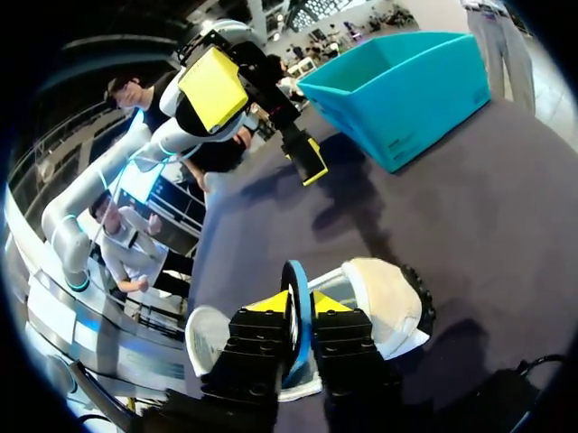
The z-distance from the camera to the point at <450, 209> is 6.8 inches.
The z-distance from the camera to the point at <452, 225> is 6.5 inches.
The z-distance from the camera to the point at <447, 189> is 7.3 inches.
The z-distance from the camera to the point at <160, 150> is 15.5 inches.
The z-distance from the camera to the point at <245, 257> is 15.5 inches.
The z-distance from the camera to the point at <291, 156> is 6.0 inches.
